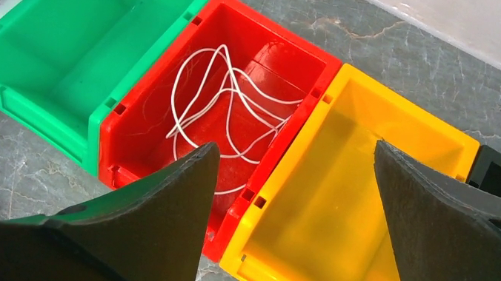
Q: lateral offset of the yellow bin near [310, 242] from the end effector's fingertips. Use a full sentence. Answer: Measured left/right from the fingertips, the yellow bin near [310, 242] sits 12 millimeters right.
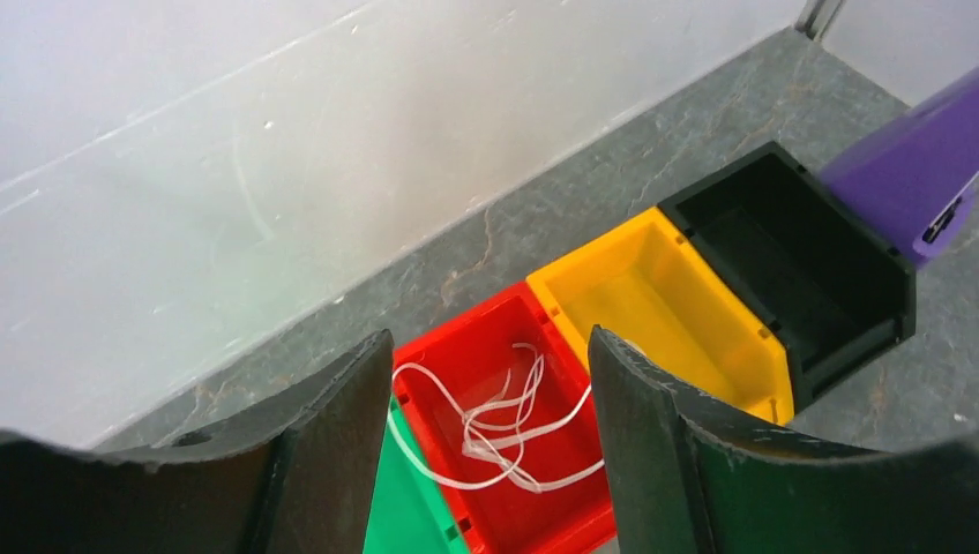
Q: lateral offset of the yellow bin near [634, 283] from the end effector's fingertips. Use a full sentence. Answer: Measured left/right from the fingertips, the yellow bin near [634, 283] sits 125 millimeters right.
